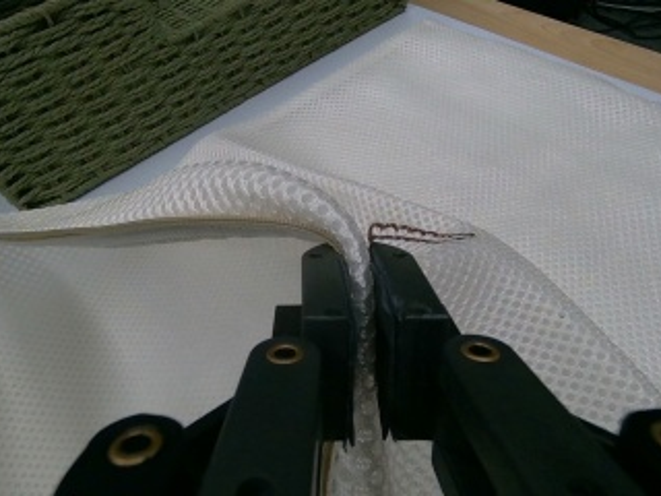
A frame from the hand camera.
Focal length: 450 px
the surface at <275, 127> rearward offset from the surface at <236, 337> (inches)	4.1
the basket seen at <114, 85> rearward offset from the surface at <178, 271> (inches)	2.4
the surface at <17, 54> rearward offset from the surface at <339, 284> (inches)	6.5
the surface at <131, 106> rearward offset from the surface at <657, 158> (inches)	2.2
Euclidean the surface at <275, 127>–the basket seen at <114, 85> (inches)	4.5
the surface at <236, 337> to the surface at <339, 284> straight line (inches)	5.8
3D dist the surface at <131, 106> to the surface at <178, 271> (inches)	6.0
